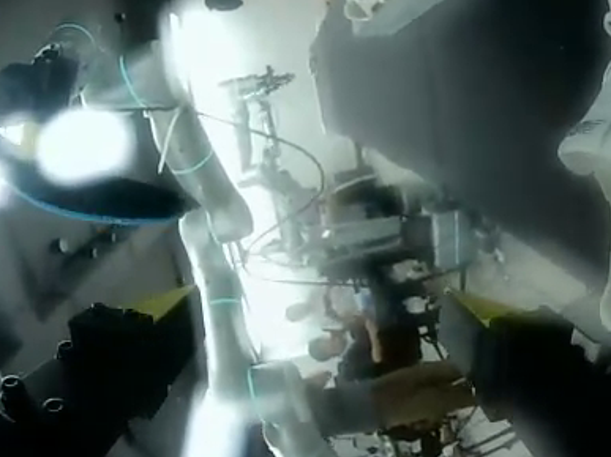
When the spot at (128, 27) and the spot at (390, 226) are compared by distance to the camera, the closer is the spot at (390, 226).
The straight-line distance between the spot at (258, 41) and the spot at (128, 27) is 2.1 meters.
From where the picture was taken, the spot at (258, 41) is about 4.1 meters away.
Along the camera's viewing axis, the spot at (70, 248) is 2.4 meters out.
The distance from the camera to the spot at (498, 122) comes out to 0.4 meters.
